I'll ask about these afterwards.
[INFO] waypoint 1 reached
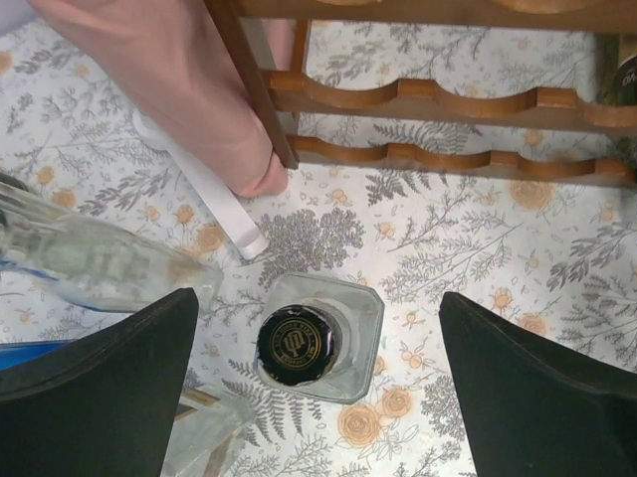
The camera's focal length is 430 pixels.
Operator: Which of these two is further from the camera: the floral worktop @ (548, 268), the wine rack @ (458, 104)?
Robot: the floral worktop
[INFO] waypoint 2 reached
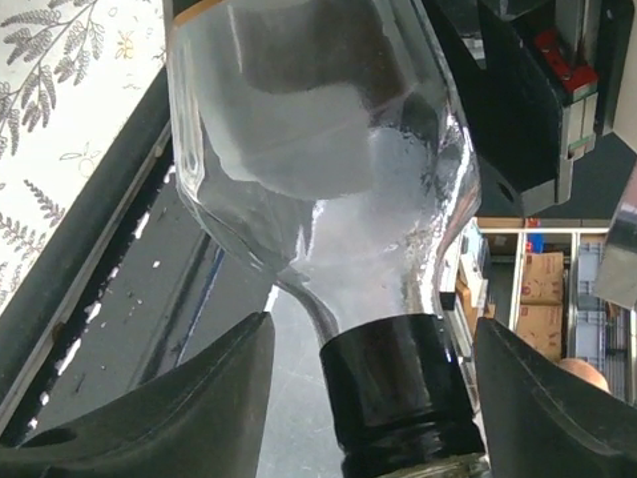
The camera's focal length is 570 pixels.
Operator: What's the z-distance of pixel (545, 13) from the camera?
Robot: 123 millimetres
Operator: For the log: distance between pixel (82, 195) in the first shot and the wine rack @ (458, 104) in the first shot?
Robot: 403 millimetres
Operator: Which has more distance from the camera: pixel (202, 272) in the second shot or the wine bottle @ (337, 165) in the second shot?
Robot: pixel (202, 272) in the second shot
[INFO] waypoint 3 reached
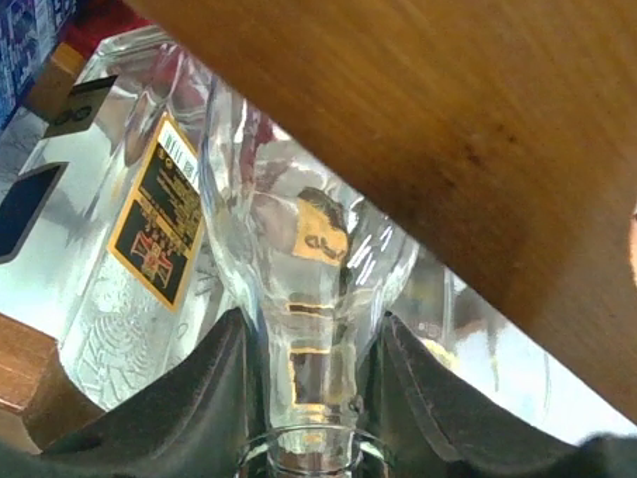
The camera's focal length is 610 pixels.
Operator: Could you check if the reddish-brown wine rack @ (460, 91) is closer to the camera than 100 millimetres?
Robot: yes
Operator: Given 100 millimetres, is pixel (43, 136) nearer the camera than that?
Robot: no
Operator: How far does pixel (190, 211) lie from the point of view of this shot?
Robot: 250 millimetres
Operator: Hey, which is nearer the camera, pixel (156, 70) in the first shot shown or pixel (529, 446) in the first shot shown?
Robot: pixel (529, 446) in the first shot shown
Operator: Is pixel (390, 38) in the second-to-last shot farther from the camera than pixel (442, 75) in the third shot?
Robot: yes
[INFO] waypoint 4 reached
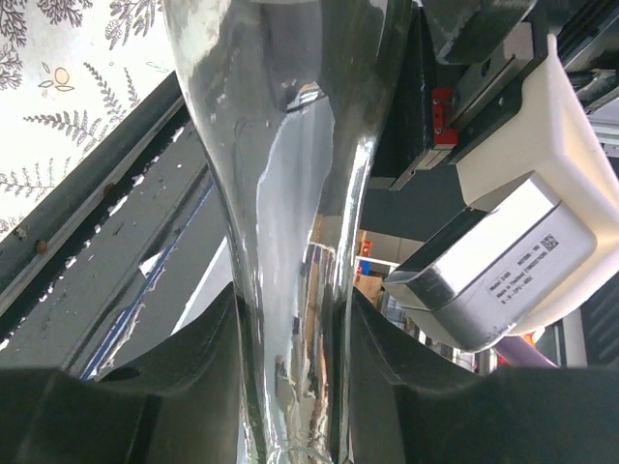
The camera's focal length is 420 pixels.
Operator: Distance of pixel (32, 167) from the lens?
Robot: 179 millimetres
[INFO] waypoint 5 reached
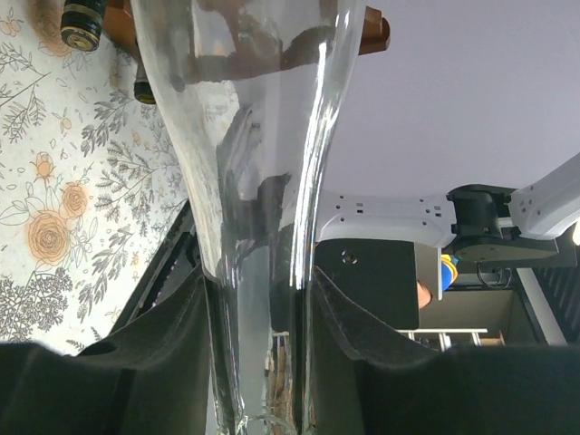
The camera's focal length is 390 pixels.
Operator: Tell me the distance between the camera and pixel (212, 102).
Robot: 99 millimetres
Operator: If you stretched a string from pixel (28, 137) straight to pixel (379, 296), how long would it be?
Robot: 914 millimetres
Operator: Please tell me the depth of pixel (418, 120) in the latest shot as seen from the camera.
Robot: 792 millimetres
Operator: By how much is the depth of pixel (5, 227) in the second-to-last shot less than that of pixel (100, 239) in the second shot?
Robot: 102 millimetres
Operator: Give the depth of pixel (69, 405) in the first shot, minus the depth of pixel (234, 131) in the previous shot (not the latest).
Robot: -29 millimetres
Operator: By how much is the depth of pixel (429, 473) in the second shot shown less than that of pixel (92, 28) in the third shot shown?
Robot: 182 millimetres
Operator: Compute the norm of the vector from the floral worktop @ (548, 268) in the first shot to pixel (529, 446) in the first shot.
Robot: 376 millimetres
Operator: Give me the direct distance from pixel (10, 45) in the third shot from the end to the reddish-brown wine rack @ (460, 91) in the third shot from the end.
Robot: 219 millimetres
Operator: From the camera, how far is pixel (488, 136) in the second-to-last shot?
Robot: 125 millimetres
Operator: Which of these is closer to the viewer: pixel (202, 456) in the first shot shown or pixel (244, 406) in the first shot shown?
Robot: pixel (202, 456) in the first shot shown
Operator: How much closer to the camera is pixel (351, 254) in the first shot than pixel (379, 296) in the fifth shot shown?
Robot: 605 millimetres
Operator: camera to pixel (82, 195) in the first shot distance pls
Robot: 477 millimetres
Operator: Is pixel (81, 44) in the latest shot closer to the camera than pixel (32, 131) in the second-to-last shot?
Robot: no
